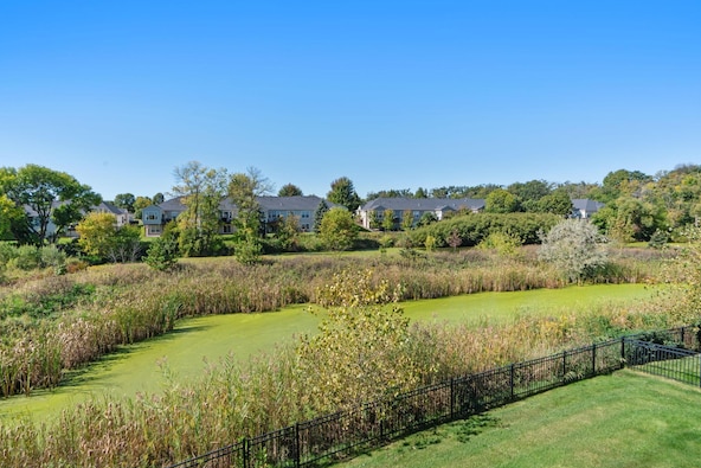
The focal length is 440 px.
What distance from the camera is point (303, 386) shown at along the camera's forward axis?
7729mm

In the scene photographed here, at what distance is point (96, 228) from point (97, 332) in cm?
2740

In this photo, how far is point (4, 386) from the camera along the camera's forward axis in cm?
922

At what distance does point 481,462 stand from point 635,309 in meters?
11.5

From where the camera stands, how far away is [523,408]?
29.0ft

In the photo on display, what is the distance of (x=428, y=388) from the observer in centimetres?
787

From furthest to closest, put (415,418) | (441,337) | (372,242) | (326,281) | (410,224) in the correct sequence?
(410,224) → (372,242) → (326,281) → (441,337) → (415,418)

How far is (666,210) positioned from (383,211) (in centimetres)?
4043

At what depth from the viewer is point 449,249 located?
152 feet

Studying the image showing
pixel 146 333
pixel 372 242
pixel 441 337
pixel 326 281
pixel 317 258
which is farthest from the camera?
pixel 372 242

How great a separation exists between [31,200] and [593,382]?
167 feet

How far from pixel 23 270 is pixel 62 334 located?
16.7 metres

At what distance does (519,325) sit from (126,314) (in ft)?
38.6

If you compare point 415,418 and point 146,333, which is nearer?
point 415,418

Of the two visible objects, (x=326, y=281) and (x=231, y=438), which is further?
(x=326, y=281)

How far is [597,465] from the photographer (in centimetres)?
652

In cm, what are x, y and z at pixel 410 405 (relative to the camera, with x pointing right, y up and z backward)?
(108, -312, -810)

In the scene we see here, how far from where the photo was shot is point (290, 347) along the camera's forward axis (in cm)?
1040

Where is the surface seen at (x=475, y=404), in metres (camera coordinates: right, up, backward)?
(2.47, -3.37, -8.84)

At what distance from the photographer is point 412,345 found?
9.31 metres

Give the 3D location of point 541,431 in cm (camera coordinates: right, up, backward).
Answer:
(323, -334, -759)

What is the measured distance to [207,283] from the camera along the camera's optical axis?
18.5 meters
